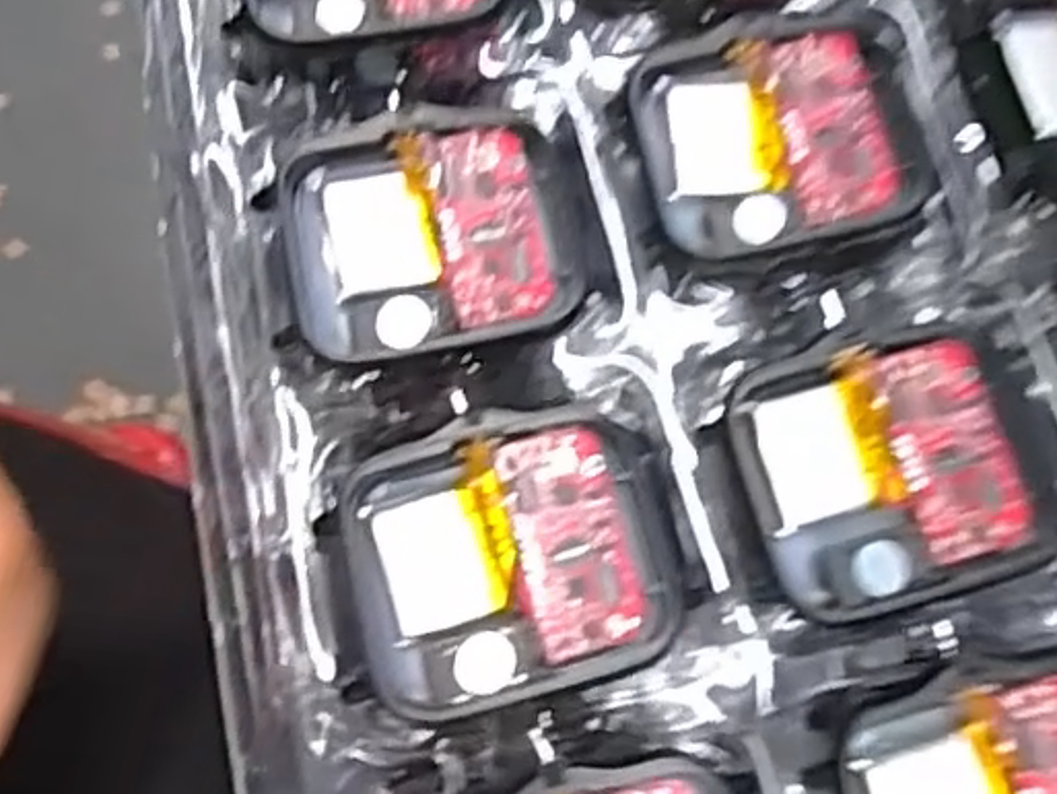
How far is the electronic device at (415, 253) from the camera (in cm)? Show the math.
Endpoints: (285, 261), (573, 205)
True span ≈ 4.4 cm
Apparent span = √((573 - 285)² + (261 - 205)²) = 293 px
Focal length ≈ 1180 px
Distance from the camera = focal length × true span / apparent span = 1180 × 4.4 / 293 = 17.7 cm
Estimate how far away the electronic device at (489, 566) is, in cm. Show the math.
Endpoints: (352, 605), (666, 518)
True span ≈ 4.5 cm
Apparent span = √((666 - 352)² + (605 - 518)²) = 326 px
Distance from the camera = focal length × true span / apparent span = 1180 × 4.5 / 326 = 16.3 cm
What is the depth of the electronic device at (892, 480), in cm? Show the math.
Endpoints: (752, 512), (1039, 430)
True span ≈ 4.2 cm
Apparent span = √((1039 - 752)² + (512 - 430)²) = 298 px
Distance from the camera = focal length × true span / apparent span = 1180 × 4.2 / 298 = 16.6 cm
